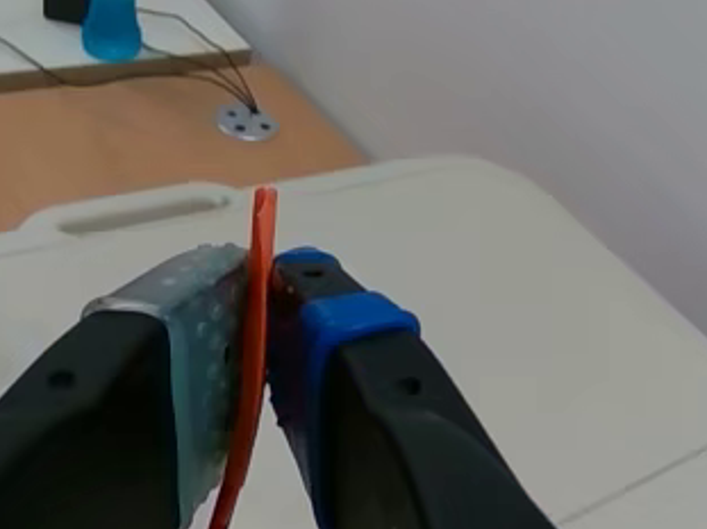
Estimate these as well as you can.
If I'm looking through this camera, how far away is the spot at (469,305) in cm?
Answer: about 52.1cm
Need depth of the spot at (528,137) from the camera. (Unit: cm)
Answer: about 81.5cm
How much distance separates the camera from the spot at (567,291) in cm?
Answer: about 55.1cm
Which has the lower depth value, the spot at (626,496) or the spot at (73,518)?
Answer: the spot at (73,518)
Say how far the spot at (528,137) is from the spot at (469,305). (Unit: cm)
Answer: about 33.8cm
Is the spot at (303,405) or the spot at (296,96) the nearer one?
Answer: the spot at (303,405)
